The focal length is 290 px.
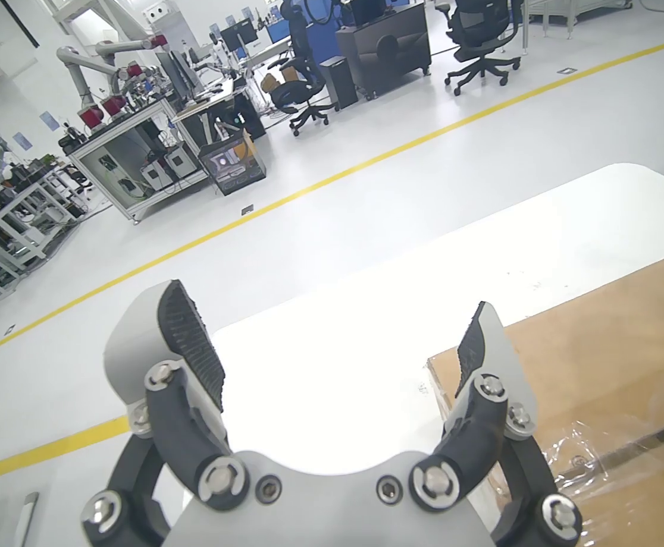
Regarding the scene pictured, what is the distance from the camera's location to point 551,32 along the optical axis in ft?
9.793

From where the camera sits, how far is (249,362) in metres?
0.533

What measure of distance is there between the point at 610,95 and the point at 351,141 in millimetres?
1929

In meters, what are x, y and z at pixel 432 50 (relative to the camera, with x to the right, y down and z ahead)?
(1.260, -2.800, 3.577)

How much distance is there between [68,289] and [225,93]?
232.2cm

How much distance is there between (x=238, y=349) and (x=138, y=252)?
2.574 m

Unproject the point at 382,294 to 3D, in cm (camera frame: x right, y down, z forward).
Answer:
(9.5, 4.0, 53.9)

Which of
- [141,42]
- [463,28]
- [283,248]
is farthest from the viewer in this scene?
[141,42]

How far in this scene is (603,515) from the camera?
0.476 feet

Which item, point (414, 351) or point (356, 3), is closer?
point (414, 351)

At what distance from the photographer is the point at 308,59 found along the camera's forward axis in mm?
3004

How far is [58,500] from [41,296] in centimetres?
242.0

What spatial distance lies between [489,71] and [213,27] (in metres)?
5.185

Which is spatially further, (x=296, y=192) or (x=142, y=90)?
(x=142, y=90)

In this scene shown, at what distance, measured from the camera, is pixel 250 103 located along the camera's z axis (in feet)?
11.632

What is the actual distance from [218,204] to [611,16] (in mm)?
4861

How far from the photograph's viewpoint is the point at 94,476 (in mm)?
1126

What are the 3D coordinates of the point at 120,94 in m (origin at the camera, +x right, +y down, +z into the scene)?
(-2.286, -1.944, 3.019)

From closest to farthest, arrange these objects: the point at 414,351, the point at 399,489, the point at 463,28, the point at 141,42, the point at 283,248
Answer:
the point at 399,489 < the point at 414,351 < the point at 283,248 < the point at 463,28 < the point at 141,42

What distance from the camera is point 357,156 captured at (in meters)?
2.418

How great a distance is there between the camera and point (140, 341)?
7.5 centimetres

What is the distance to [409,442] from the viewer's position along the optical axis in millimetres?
350
